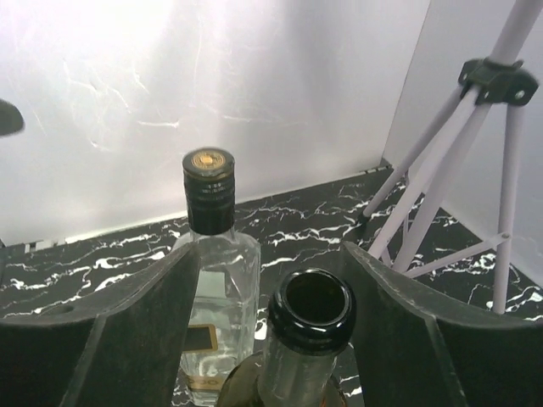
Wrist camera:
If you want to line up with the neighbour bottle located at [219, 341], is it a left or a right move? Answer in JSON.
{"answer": "left"}
